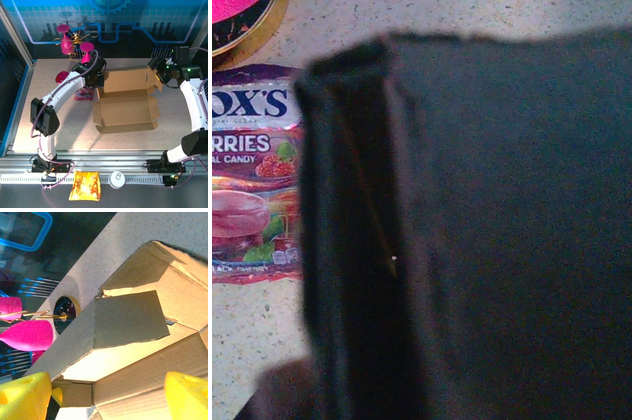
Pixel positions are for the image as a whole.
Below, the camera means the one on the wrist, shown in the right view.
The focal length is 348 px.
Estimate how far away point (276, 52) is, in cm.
26.5
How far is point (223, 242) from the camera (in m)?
0.223
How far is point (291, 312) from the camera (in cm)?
26.3
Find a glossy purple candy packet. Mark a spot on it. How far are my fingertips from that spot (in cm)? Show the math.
Where the fingertips would meet: at (410, 340), depth ≈ 9.3 cm
Glossy purple candy packet: at (223, 178), depth ≈ 22.3 cm
Forward = object depth - fingertip depth = 22.3 - 9.3 = 13.0 cm
Right of the fingertips ≈ -11.9 cm
Down from the fingertips ≈ -5.7 cm
Distance = √(forward² + right² + down²) = √(13.0² + (-11.9)² + (-5.7)²) = 18.5 cm
